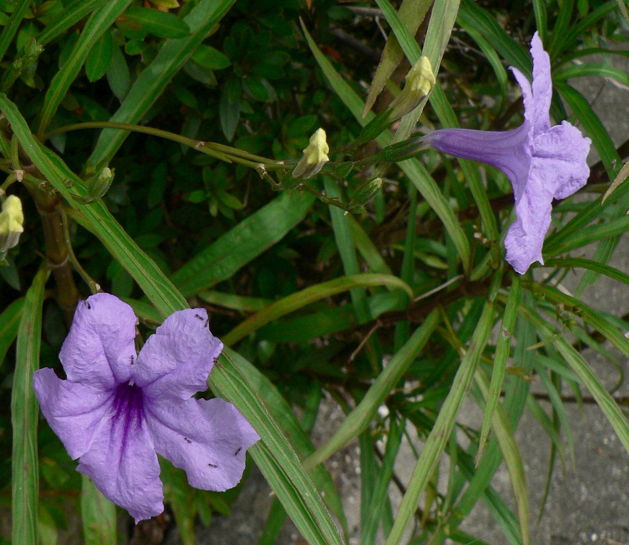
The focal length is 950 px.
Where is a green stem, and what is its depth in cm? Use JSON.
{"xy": [183, 140], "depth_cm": 20.1}
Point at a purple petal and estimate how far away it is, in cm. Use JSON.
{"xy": [126, 466], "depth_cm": 19.0}
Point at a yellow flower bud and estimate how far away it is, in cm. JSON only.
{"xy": [414, 88], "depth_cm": 18.0}
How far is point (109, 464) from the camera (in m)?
0.189
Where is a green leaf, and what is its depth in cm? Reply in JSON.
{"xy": [405, 165], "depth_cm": 23.8}
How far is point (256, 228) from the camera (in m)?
0.261
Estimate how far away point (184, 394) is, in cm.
18.6
